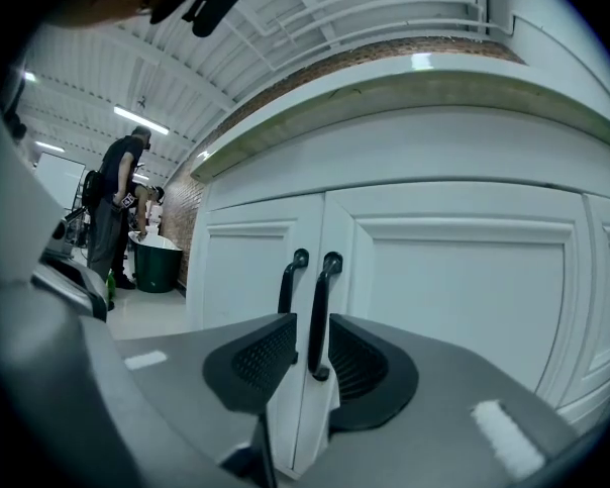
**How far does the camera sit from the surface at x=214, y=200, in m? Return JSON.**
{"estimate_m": 0.291}

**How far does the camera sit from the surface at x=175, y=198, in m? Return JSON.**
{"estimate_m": 2.546}

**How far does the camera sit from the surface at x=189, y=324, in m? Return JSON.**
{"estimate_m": 0.297}

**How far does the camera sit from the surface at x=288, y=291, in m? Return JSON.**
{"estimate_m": 0.134}

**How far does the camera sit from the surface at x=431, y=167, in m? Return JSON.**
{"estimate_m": 0.096}

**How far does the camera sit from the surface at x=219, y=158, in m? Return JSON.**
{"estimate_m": 0.252}

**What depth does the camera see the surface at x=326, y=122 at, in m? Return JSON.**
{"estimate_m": 0.159}

